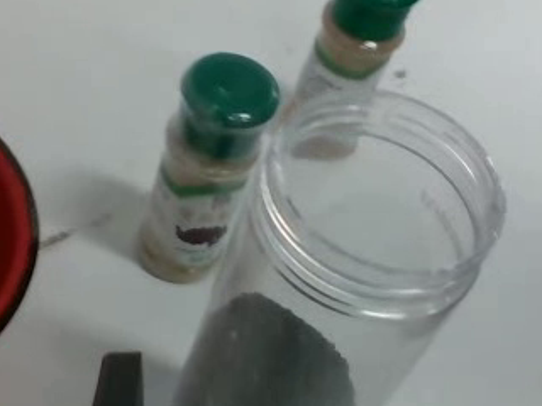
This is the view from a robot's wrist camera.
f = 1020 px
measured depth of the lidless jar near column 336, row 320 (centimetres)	25.4
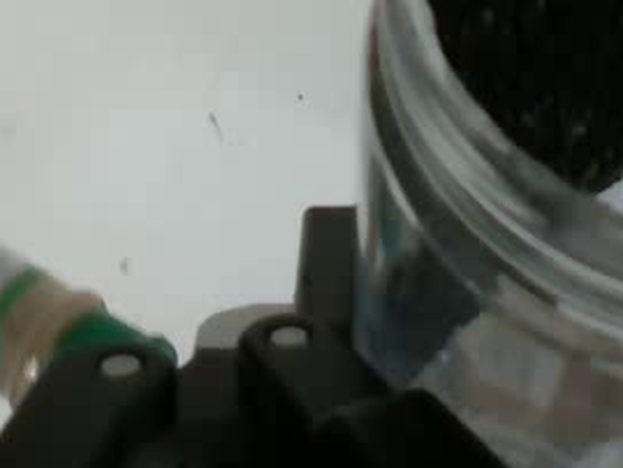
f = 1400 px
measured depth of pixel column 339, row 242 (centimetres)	17.2
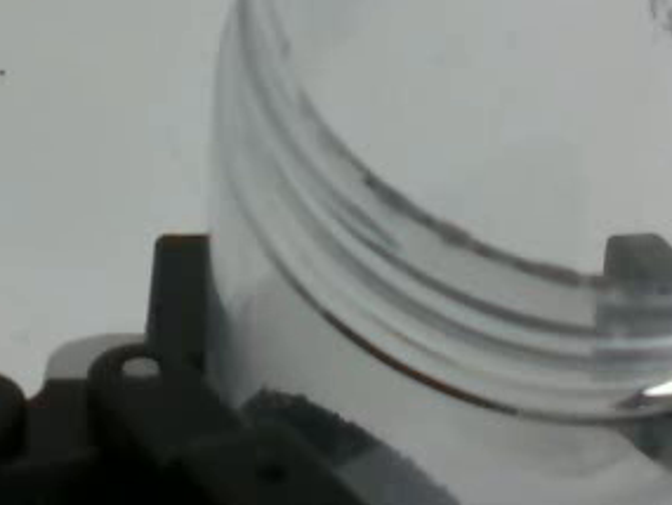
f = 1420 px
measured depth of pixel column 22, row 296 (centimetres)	56.1
